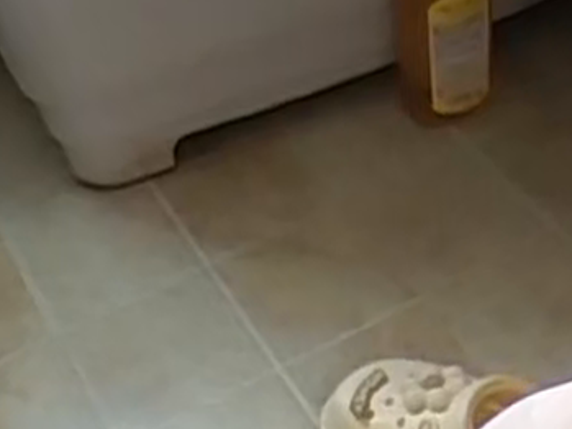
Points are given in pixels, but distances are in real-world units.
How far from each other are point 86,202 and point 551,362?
502mm

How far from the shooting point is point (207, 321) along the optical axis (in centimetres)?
111.5

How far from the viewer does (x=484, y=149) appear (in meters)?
1.157

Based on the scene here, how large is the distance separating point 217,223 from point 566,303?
0.337 meters

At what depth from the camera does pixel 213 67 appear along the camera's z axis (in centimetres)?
109.8

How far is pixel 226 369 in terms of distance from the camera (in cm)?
107.1

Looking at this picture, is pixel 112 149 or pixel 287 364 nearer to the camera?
pixel 287 364

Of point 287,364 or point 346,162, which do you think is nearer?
point 287,364

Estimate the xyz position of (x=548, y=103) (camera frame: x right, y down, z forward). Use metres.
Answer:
(0.256, -0.108, 1.177)

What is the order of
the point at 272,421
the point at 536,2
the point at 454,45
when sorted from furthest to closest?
the point at 536,2 → the point at 454,45 → the point at 272,421

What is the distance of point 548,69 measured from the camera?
3.908 ft

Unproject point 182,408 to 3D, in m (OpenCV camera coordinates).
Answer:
(-0.087, 0.165, 1.055)

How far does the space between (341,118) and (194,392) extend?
1.042 feet

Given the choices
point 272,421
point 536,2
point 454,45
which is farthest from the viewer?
point 536,2

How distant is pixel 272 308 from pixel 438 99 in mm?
255

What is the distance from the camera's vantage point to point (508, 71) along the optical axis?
3.930 feet

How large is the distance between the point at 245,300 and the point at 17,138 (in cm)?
40.7

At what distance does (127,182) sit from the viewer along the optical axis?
1.243 meters

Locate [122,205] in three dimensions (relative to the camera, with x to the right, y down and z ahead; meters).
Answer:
(-0.161, -0.009, 1.233)

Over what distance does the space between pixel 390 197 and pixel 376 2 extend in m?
0.182

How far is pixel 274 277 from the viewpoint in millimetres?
1123

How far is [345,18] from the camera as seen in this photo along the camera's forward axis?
1.115 metres
